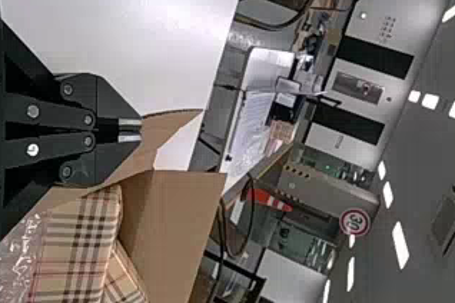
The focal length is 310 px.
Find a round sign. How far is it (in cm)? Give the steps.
Location: (354, 220)
Edge pixels: (339, 222), (369, 222)
Size in the image = 369 − 339 = 30 px
Actual size ≈ 45.1 cm
Distance from the camera = focal length × actual size / size in the image = 310 × 45.1 / 30 = 466.0 cm
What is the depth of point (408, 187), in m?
5.940
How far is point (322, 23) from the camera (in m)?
5.009
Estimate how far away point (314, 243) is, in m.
11.022
